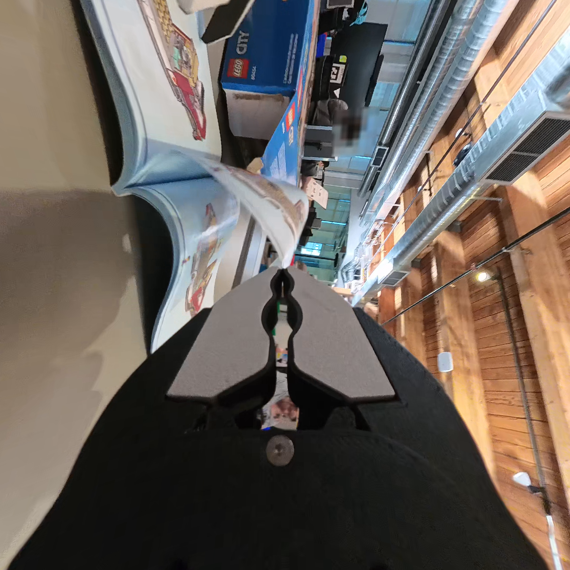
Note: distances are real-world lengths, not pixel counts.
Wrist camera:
measured distance the spot at pixel (300, 540) to the spot at pixel (73, 277) ... 13.7 cm
the spot at pixel (526, 281) / the spot at pixel (498, 298) distance ... 85.5 cm
more remote of the spot at pixel (73, 277) and the spot at pixel (246, 372) ... the spot at pixel (73, 277)
